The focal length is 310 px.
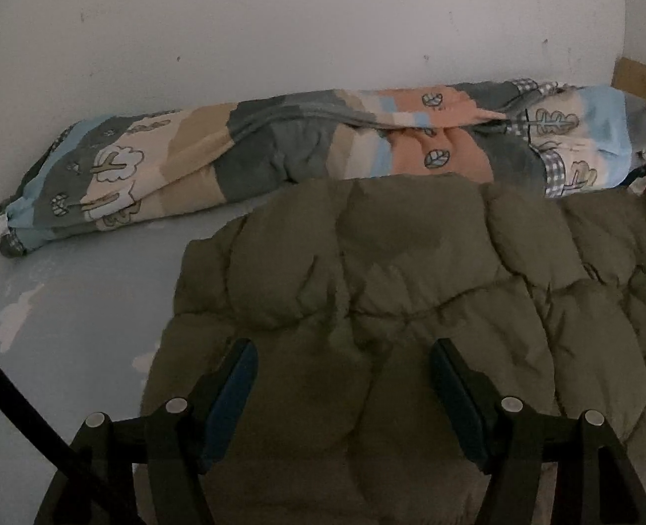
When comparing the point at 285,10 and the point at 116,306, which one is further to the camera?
the point at 285,10

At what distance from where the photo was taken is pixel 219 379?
8.7 centimetres

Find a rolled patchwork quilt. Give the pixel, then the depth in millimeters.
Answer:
(297, 140), 441 millimeters

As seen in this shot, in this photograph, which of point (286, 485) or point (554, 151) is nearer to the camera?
point (286, 485)

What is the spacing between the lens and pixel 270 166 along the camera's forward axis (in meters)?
0.463

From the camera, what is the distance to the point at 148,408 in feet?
0.513

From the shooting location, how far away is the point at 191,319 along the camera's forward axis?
205 mm

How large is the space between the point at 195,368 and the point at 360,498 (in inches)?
4.93

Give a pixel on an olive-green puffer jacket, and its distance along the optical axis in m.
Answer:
(421, 269), 0.179 m

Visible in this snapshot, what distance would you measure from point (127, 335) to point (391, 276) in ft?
1.009

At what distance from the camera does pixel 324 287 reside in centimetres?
19.2

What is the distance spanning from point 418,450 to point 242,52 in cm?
94.6

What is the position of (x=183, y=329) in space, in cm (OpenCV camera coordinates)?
(-10.1, 4.7, 20.0)

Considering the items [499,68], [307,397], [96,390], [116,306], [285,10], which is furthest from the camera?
[499,68]

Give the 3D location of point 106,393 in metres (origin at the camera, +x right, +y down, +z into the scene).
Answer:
(-0.231, 0.136, 0.241)

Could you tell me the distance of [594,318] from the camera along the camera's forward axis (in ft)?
0.457

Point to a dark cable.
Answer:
[24,403]

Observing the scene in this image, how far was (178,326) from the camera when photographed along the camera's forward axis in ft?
0.664

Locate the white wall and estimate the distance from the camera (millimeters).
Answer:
(297,6), 620 millimeters

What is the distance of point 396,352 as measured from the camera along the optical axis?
166 mm

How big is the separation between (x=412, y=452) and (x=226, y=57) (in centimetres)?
96.1
